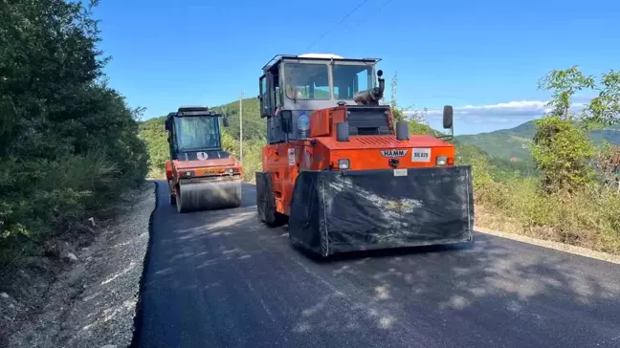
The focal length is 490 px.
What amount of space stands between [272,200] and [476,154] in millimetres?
6021

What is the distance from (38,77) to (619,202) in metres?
10.9

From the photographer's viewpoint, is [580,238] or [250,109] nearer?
[580,238]

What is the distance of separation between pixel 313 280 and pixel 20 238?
3.41 metres

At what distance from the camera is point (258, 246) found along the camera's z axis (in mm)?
7527

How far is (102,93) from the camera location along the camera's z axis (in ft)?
39.5

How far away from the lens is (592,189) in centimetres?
833

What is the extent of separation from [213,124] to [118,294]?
9184mm

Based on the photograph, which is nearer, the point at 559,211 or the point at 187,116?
the point at 559,211

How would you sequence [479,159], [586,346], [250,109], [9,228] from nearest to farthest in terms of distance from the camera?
1. [586,346]
2. [9,228]
3. [479,159]
4. [250,109]

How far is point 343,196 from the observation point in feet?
19.9

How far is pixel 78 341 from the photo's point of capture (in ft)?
14.0

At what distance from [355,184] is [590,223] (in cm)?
388

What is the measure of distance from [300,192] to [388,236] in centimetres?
133

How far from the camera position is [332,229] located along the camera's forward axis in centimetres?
601

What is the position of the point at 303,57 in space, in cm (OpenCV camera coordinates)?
(-11, -199, 832)

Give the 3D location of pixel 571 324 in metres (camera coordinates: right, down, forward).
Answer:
(2.05, 1.18, 3.81)

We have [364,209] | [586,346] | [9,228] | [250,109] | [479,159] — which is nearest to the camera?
[586,346]

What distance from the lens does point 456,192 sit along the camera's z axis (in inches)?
253

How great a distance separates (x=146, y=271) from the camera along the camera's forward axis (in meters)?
6.29

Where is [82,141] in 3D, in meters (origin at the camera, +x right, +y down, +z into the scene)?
(-5.32, -0.77, 11.38)

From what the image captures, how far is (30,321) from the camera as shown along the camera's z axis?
16.5 ft

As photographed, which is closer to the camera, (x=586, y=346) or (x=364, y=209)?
(x=586, y=346)
